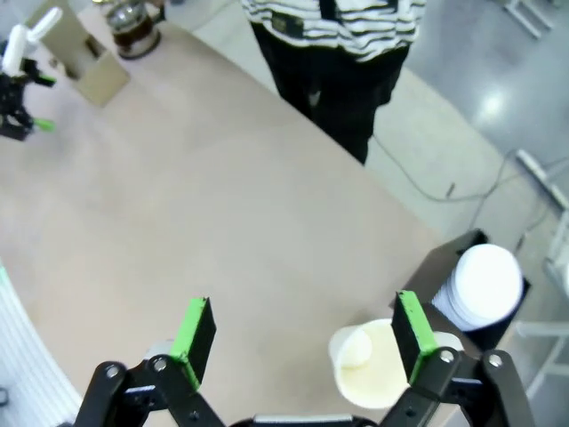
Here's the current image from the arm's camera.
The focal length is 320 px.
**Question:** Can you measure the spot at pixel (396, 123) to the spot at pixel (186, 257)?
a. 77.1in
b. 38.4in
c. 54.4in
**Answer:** c. 54.4in

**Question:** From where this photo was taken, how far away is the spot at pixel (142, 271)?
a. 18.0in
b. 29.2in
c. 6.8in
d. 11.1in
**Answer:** a. 18.0in

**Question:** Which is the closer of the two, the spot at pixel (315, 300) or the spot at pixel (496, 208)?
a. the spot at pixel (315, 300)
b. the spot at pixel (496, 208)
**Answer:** a. the spot at pixel (315, 300)

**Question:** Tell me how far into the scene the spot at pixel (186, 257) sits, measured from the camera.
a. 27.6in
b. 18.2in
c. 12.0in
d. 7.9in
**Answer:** b. 18.2in

